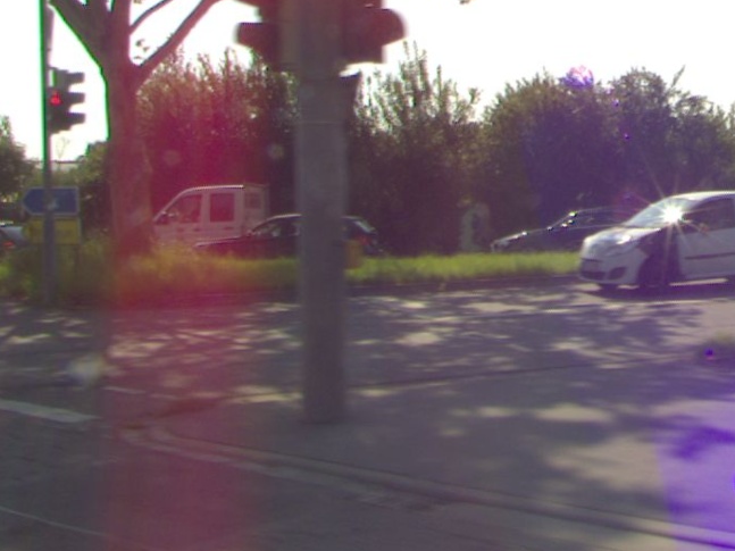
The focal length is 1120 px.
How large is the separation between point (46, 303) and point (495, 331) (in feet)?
23.4

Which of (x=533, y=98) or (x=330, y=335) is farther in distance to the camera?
(x=533, y=98)

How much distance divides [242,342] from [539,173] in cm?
2452

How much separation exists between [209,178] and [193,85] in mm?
2778

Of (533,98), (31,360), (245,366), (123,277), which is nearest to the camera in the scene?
(245,366)

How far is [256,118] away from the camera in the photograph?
37.4 meters

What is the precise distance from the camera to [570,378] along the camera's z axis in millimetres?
9365

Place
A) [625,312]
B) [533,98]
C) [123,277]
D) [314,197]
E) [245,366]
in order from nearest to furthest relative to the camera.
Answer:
[314,197] < [245,366] < [625,312] < [123,277] < [533,98]

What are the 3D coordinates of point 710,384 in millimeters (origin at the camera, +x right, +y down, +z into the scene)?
(2747, 872, 8764)

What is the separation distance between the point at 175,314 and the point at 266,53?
815 cm

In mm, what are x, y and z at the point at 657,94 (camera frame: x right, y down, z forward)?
(9396, -5684, 35618)

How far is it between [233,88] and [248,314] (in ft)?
75.7

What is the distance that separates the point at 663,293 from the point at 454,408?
8.68m

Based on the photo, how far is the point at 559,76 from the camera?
37.8 meters

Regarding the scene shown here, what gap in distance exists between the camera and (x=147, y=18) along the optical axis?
22639 millimetres

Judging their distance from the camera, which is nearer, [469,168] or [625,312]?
[625,312]

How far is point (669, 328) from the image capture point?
1223cm

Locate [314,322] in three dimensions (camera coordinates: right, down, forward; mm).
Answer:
(-331, 303, 8027)

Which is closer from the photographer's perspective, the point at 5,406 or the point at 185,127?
the point at 5,406

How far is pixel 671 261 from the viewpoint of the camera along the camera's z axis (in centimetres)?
1615

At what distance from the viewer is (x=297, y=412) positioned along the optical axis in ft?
27.7

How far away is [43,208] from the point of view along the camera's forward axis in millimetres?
20309

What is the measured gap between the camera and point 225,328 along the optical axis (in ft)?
44.6
